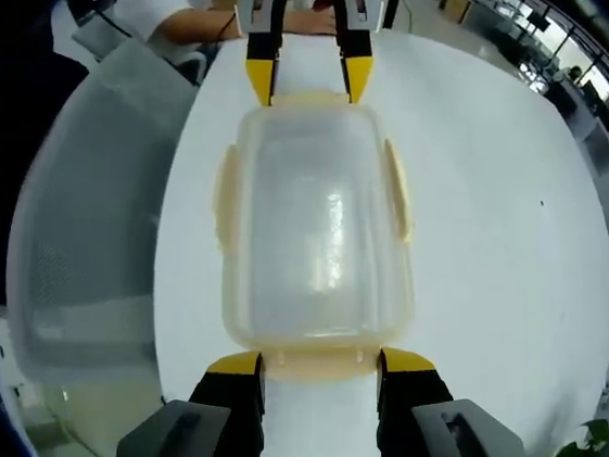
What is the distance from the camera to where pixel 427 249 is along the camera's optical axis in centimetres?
22.1

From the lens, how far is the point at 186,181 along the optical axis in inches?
10.01

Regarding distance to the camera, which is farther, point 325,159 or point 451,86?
point 451,86

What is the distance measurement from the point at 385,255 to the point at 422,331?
96 millimetres

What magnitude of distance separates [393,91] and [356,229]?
0.872ft

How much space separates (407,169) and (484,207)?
4.81 inches

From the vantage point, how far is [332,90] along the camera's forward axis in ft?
0.972

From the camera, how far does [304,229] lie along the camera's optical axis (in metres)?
0.181

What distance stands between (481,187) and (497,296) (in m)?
0.150

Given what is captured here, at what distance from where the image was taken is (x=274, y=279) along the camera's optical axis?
174 mm

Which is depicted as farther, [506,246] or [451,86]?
[451,86]

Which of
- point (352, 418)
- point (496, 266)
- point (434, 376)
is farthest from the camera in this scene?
point (496, 266)

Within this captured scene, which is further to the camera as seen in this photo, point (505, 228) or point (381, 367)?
point (505, 228)

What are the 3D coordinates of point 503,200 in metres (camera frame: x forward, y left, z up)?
(0.240, -0.285, 0.047)

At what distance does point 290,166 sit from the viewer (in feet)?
0.630

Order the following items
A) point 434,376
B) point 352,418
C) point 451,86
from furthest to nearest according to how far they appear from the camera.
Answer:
point 451,86 > point 352,418 > point 434,376

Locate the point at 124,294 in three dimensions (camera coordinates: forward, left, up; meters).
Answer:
(0.201, 0.214, -0.073)

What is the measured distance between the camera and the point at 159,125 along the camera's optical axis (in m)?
0.268

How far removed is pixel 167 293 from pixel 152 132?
22.4cm

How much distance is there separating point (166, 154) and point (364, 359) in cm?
35.0

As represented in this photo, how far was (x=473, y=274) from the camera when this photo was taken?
211 mm

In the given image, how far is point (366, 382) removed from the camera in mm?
182

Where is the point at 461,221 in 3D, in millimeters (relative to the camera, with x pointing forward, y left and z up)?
(230, -188, 11)
